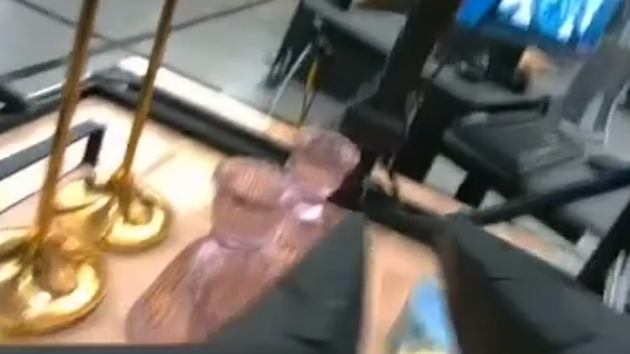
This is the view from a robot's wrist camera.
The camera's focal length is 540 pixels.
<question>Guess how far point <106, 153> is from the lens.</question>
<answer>58.8 cm</answer>
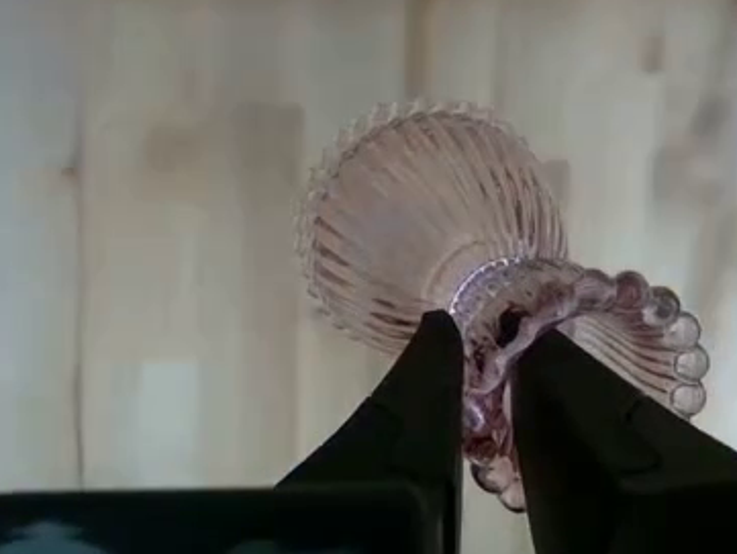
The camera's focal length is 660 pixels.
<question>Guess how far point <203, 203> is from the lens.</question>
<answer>28.8 cm</answer>
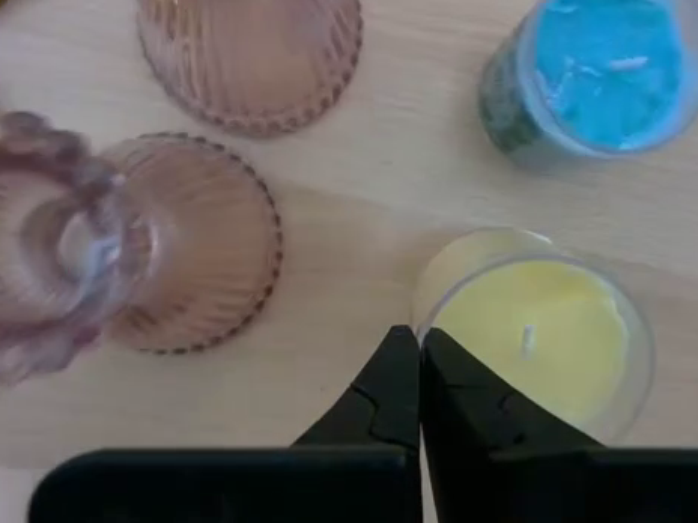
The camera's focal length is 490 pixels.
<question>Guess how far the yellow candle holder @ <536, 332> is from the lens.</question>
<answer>19.4 cm</answer>
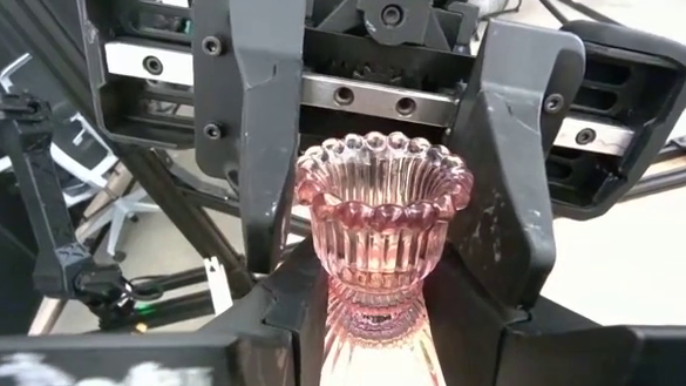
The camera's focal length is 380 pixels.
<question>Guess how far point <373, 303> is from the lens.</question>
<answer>8.7 cm</answer>
